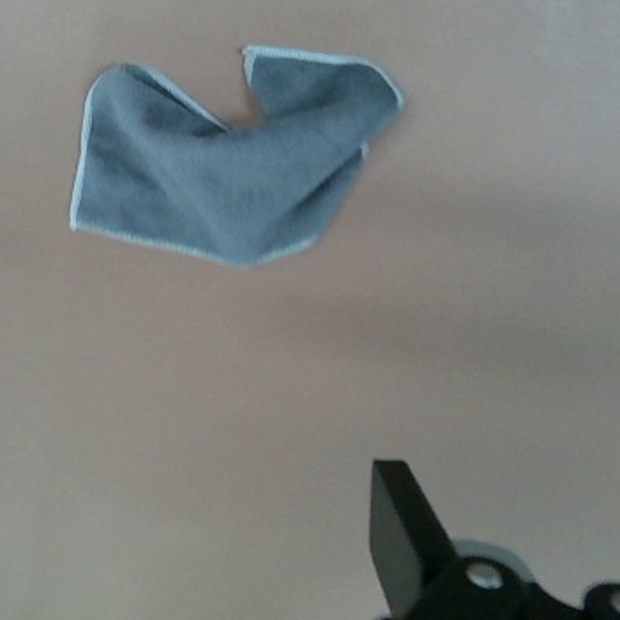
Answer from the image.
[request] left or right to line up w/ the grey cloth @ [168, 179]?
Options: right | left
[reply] left
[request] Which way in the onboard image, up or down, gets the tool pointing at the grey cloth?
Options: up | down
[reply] up
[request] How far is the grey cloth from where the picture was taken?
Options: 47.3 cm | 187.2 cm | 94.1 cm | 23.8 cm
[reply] 47.3 cm
